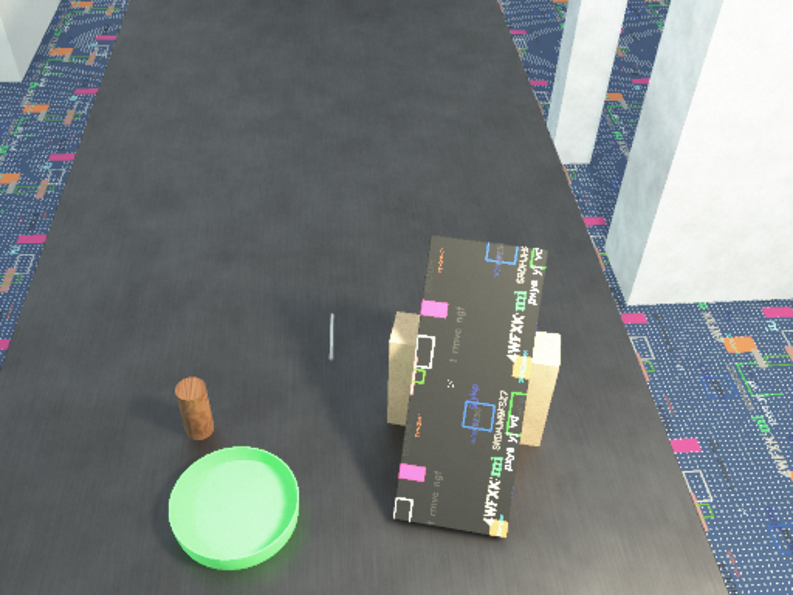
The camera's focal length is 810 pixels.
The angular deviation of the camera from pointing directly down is 46°.
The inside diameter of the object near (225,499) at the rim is 102 mm.
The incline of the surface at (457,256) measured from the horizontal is 50°.
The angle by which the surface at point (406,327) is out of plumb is 90°.
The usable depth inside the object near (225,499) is 16 mm.
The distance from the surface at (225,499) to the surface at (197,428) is 71 mm.
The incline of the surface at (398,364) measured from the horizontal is 90°.
